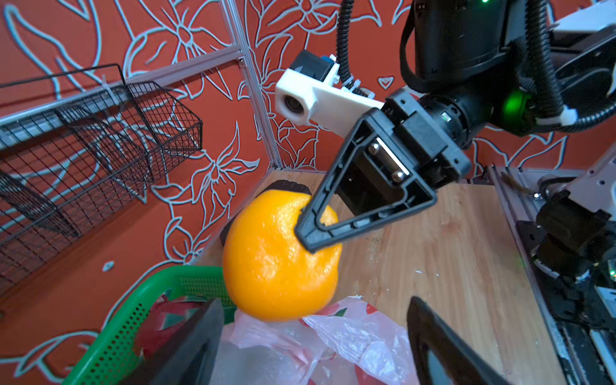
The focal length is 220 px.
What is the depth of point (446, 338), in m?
0.072
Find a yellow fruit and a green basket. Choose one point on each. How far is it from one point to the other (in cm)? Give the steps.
Yellow fruit: at (281, 281), depth ≈ 11.3 cm
Green basket: at (110, 360), depth ≈ 35.5 cm
Offset across the image ≈ 38.7 cm
Depth offset = 35.5 - 11.3 = 24.2 cm
Distance = sqrt(offset across the image^2 + depth offset^2) = sqrt(38.7^2 + 24.2^2) = 45.6 cm
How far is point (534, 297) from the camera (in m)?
0.367
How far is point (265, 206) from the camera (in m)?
0.126
